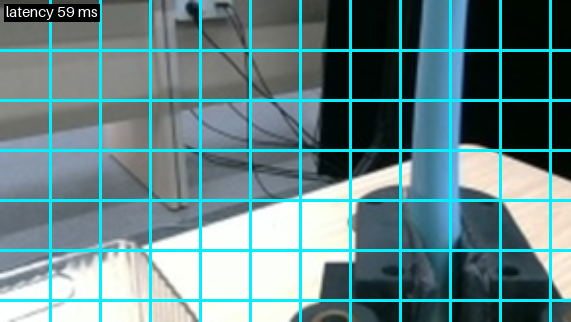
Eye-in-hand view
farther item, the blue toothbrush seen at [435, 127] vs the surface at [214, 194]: the surface at [214, 194]
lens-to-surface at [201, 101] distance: 1.85 m
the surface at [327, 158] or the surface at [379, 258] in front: the surface at [379, 258]
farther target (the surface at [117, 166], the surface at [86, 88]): the surface at [117, 166]
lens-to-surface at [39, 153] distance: 2.39 m
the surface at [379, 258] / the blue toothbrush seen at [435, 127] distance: 0.02 m
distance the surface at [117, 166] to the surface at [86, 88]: 0.69 m
